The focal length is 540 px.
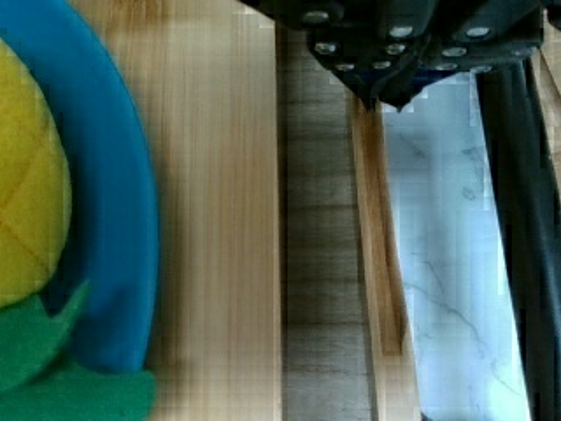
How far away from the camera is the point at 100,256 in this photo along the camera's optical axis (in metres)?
0.149

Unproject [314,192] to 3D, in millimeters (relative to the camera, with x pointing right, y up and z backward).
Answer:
(17, 9, -274)

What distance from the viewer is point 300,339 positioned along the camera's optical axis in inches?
10.06

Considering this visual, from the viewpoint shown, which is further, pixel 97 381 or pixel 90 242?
pixel 90 242

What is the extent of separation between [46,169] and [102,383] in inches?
2.22

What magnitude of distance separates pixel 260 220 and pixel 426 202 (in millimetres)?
144

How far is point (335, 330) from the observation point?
0.255 meters

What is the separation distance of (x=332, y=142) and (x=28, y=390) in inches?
7.58

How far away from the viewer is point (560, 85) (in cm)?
26.7

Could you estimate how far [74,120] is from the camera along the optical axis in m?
0.163

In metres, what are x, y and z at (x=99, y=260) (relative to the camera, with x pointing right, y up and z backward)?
(-0.050, -0.014, -0.149)

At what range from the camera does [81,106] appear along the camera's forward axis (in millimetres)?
163

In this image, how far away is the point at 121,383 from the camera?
128mm

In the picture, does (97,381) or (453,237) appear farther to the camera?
(453,237)

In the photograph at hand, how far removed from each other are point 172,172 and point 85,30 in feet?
0.170

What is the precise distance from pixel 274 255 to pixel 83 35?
9.0 centimetres

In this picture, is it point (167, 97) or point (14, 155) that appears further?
point (167, 97)

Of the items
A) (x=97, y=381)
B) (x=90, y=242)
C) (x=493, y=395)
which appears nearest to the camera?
(x=97, y=381)

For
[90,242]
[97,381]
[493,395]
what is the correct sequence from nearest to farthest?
[97,381], [90,242], [493,395]

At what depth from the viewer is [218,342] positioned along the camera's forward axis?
6.00 inches

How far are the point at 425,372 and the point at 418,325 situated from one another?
0.87 inches

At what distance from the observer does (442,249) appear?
27.4 centimetres

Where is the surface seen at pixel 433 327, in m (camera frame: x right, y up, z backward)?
(0.075, -0.057, -0.266)
